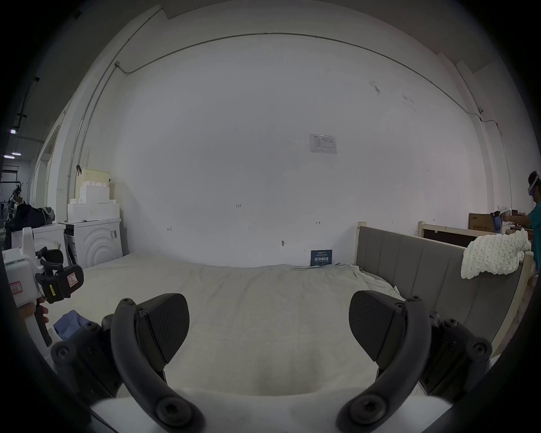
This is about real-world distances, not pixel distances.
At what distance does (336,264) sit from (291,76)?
175.2cm

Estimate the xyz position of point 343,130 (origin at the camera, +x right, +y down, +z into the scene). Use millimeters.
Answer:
(630, -750, 1163)

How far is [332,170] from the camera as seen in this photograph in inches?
46.56

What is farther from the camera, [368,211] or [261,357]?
[368,211]

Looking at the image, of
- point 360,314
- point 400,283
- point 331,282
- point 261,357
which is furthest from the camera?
point 331,282

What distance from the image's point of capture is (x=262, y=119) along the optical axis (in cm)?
116.6

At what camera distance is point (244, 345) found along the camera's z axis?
15.78 inches

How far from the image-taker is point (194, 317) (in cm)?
50.8

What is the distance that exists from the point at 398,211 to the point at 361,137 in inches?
29.63

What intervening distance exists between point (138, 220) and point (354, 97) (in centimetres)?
243.1

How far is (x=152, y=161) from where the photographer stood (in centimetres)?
119.2

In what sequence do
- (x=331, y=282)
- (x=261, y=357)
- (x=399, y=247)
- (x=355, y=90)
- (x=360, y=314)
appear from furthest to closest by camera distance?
1. (x=355, y=90)
2. (x=331, y=282)
3. (x=399, y=247)
4. (x=261, y=357)
5. (x=360, y=314)

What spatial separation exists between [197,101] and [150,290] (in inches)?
61.71

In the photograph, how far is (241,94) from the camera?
1151 millimetres

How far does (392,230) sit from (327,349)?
50.73 inches

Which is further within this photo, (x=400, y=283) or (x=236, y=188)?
(x=236, y=188)

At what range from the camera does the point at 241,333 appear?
45.7cm

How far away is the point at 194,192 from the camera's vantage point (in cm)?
120.2

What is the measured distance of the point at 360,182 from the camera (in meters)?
1.182

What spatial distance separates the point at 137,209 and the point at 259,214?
1.219 metres

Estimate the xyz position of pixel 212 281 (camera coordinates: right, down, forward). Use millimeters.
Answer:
(-347, 385, 863)

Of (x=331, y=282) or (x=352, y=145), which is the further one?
(x=352, y=145)

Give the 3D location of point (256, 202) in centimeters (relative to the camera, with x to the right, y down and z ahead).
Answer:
(-11.1, -10.6, 120.0)
